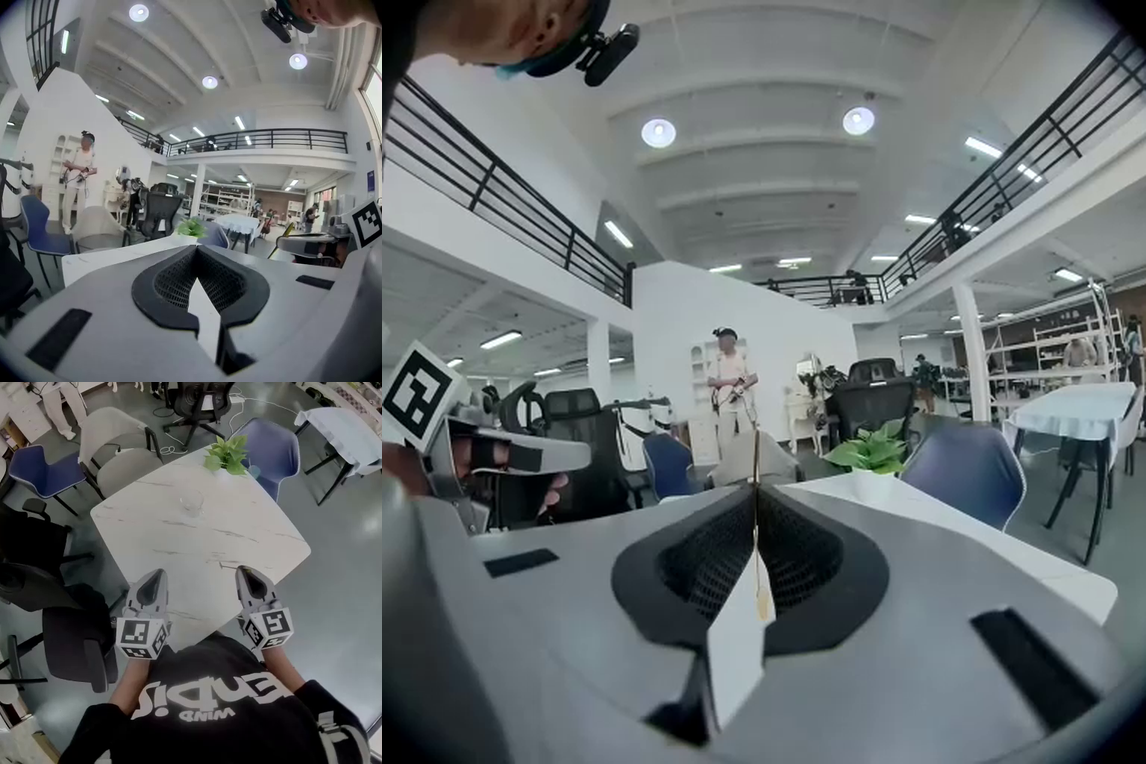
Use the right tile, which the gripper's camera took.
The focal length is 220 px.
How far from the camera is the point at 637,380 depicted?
11.809ft

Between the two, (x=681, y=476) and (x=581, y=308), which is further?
(x=581, y=308)

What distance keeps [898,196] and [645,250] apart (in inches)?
242.34

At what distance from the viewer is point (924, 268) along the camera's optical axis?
12.199ft

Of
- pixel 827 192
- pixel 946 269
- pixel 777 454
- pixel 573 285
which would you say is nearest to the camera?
pixel 777 454

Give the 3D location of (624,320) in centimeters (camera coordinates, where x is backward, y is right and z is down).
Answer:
(-343.7, -240.9, -106.7)

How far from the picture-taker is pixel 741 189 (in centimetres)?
438.3

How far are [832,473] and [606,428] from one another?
2.230 meters

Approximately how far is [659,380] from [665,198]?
14.812 feet

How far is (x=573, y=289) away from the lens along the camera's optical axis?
2226 millimetres

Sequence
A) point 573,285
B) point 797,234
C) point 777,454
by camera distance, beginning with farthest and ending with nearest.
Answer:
1. point 797,234
2. point 573,285
3. point 777,454

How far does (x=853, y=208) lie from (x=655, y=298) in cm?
572.6

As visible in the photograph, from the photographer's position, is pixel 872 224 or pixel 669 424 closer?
pixel 669 424

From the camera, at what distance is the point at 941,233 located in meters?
3.088

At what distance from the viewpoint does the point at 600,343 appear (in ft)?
9.234

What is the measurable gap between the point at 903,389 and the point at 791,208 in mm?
6075

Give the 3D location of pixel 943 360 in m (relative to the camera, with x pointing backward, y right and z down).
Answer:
(-5.465, 5.163, -0.603)

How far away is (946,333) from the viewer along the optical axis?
5.369m

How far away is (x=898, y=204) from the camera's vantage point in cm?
370.6

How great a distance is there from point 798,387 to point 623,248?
5.644m

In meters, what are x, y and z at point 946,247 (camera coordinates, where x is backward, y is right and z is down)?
(-3.029, 3.311, -2.421)

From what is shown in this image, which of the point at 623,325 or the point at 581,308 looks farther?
the point at 623,325

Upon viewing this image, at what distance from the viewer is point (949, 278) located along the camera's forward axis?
282.3cm
